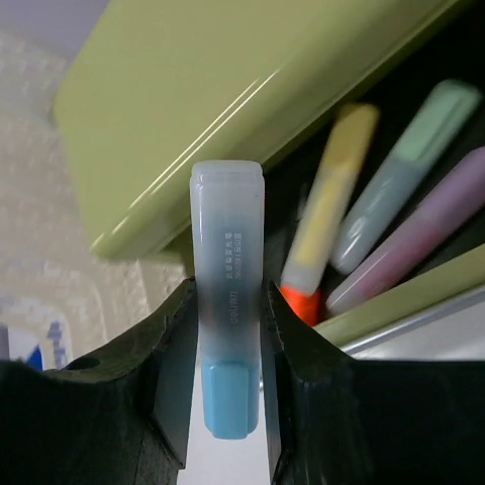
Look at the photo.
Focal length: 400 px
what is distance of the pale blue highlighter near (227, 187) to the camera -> 12.0 cm
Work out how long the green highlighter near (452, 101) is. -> 11.8 cm
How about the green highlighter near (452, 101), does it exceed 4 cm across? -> Nope
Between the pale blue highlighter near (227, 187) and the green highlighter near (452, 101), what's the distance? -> 14.8 cm
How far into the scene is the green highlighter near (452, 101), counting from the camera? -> 20.1 cm
